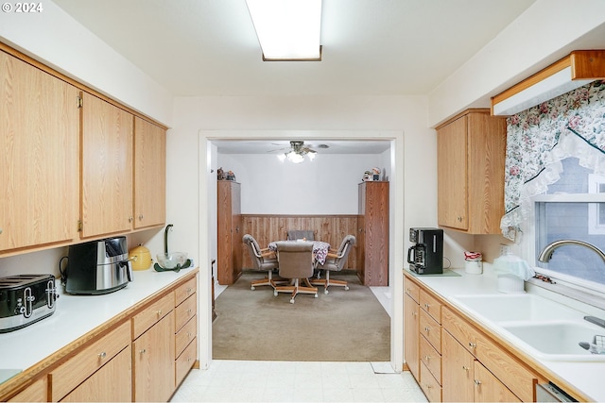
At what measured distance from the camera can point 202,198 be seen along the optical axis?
2.82 metres

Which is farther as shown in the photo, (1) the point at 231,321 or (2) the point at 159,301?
(1) the point at 231,321

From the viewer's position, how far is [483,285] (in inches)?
86.8

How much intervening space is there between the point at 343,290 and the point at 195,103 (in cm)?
380

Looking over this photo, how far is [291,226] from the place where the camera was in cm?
648

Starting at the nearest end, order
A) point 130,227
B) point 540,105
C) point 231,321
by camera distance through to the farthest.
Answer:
point 540,105, point 130,227, point 231,321

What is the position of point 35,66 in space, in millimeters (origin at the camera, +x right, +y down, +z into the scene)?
(-1202, -609, 1438)

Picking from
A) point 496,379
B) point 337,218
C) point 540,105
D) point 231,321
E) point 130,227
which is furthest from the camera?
point 337,218

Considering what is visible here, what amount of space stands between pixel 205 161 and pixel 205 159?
17 mm

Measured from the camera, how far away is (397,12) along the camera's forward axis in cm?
156

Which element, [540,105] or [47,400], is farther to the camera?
[540,105]

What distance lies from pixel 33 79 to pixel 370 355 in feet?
10.4

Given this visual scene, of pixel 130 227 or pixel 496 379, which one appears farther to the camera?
pixel 130 227

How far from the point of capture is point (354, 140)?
283cm

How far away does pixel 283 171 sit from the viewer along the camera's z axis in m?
6.48

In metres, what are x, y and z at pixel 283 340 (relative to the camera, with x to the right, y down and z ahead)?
(-0.21, 1.47, 3.39)

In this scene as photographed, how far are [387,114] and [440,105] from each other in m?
0.43

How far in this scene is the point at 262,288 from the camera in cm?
542

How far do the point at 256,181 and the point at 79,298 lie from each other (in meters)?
4.78

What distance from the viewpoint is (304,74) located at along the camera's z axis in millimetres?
2285

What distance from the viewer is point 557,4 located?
134 centimetres

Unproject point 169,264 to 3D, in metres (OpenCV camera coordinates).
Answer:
(-1.08, 0.51, 2.59)

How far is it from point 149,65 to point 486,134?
2379mm
